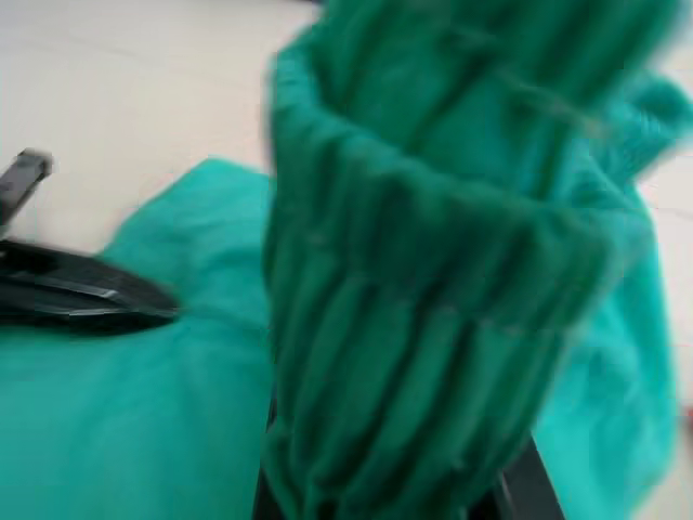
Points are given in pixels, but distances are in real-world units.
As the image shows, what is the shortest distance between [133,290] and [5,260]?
5.1 centimetres

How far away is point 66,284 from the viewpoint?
163mm

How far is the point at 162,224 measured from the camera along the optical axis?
0.197 m

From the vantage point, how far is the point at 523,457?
6.1cm

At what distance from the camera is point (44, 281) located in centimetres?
16.2

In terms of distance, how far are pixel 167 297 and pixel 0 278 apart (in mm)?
62

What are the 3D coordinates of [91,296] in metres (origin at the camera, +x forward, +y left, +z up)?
(0.164, 0.100, -0.015)

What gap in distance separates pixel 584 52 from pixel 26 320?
20.2 cm

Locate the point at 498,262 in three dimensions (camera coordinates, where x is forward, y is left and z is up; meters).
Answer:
(0.051, -0.018, -0.001)

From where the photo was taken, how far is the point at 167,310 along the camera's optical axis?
167 mm

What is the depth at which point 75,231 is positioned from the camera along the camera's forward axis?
23.3 centimetres

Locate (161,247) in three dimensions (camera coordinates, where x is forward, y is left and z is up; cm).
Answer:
(18.9, 8.3, 0.4)

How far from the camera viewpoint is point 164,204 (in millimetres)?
211

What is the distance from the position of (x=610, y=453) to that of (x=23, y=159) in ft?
0.869

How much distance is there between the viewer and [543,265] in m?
0.052

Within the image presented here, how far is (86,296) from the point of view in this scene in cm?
16.5
